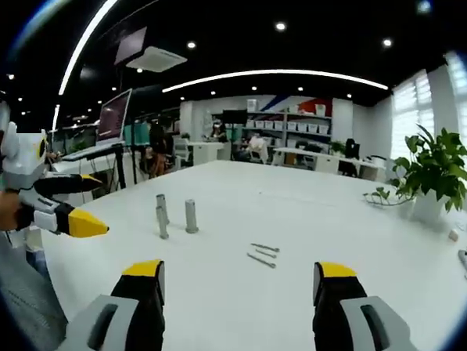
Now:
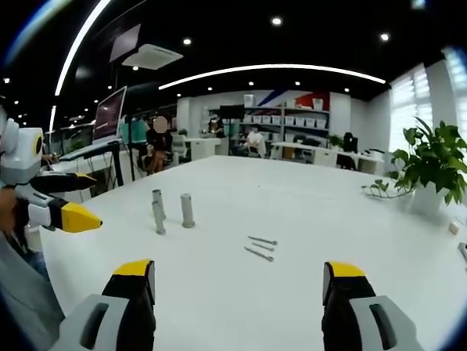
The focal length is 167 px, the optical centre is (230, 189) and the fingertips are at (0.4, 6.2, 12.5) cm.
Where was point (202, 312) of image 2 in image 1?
[206, 315]
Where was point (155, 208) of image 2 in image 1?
[159, 213]
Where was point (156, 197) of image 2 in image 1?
[160, 202]
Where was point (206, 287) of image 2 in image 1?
[210, 292]
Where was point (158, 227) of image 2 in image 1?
[162, 232]
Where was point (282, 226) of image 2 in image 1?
[284, 231]
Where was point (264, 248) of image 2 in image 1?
[267, 255]
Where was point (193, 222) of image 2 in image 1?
[197, 227]
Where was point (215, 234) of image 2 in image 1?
[218, 240]
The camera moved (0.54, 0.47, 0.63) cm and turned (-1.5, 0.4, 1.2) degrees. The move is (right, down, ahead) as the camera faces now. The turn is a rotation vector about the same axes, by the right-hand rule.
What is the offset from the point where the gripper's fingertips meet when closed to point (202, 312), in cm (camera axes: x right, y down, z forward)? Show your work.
In image 1: (206, 315)
Lens distortion: too large to triangulate
Estimated depth ≈ 14.4 cm
Right of the camera ≈ -3.0 cm
Down from the camera ≈ 13.4 cm
From the fingertips = (right, down, depth) − fingertips = (-3.0, 13.4, 14.4) − (0.4, 6.2, 12.5) = (-3.4, 7.2, 1.9) cm
Between the fingers? no
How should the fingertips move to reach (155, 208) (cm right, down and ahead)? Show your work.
In image 1: (159, 213)
Lens distortion: small
Corrected for the turn = (159, 213) rotated by (1.5, -0.4, -1.2) degrees = (158, 210)
Disparity in x = 158 − 155 = 3 px, too small to triangulate
Estimated depth ≈ 27.2 cm
Right of the camera ≈ -13.4 cm
Down from the camera ≈ 3.4 cm
From the fingertips = (right, down, depth) − fingertips = (-13.4, 3.4, 27.2) − (0.4, 6.2, 12.5) = (-13.8, -2.8, 14.7) cm
Between the fingers? no
